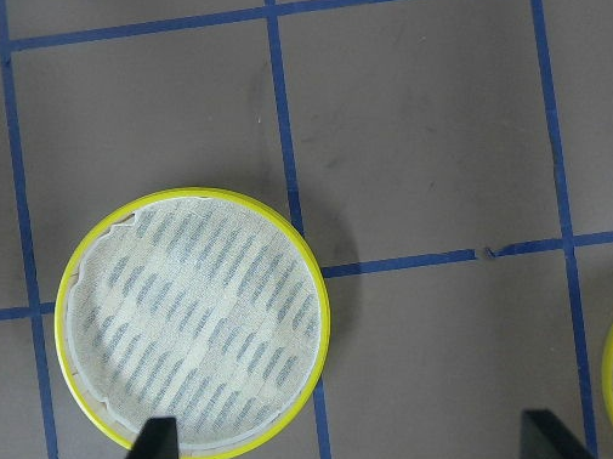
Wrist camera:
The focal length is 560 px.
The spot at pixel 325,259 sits 50 cm from the camera.
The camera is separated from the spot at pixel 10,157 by 51 cm.
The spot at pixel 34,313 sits 51 cm from the camera.
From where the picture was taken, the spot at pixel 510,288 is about 50 cm away.
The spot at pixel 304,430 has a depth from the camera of 51 cm.
